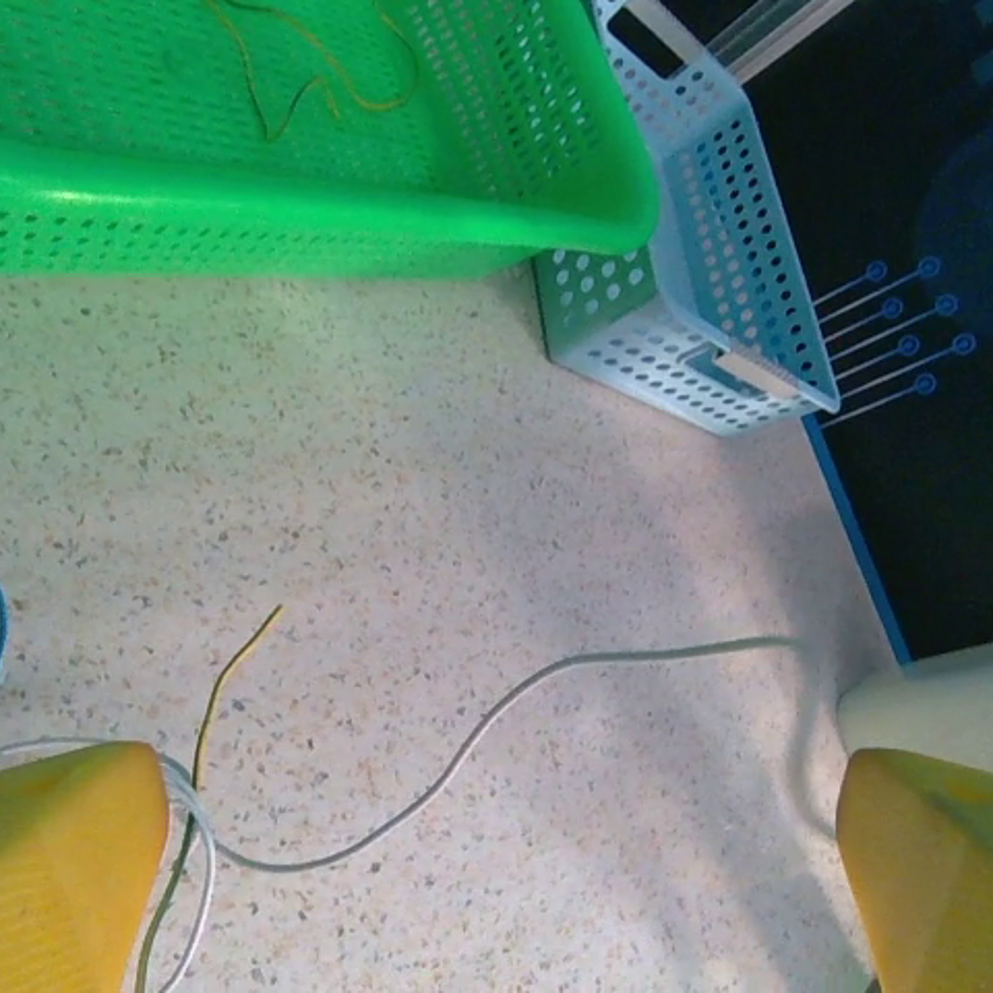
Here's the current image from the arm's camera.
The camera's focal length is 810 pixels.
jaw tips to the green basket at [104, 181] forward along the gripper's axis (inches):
4.9
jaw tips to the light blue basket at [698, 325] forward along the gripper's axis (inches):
13.6
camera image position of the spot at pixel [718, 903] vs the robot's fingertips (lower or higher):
lower
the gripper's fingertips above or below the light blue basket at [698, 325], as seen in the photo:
below
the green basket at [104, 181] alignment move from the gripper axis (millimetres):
left: 90 / up: 54
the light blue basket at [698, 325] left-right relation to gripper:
right
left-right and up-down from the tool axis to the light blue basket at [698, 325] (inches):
right: 4.0 / down: 1.5
